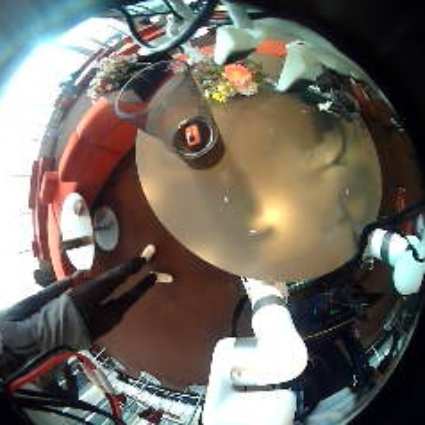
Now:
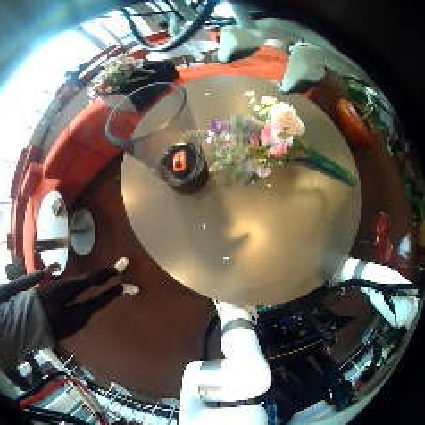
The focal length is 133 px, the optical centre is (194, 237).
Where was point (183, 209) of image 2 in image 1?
[202, 186]
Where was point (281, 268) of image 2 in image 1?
[310, 239]
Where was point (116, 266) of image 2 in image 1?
[144, 255]
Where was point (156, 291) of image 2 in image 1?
[184, 278]
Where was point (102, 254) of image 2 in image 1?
[128, 246]
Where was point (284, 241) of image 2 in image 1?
[312, 210]
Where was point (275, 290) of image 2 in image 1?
[306, 263]
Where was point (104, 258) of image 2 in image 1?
[131, 249]
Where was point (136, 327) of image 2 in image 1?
[166, 314]
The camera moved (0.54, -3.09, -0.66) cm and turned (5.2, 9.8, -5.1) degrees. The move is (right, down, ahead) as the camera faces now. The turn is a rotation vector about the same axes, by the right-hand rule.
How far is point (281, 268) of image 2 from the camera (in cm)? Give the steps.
Same point in image 1: (310, 239)
Lens distortion: too large to triangulate
Estimated depth ≈ 33.2 cm
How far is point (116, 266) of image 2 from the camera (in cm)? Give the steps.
Same point in image 1: (144, 255)
Lens distortion: too large to triangulate
Estimated depth ≈ 115.5 cm
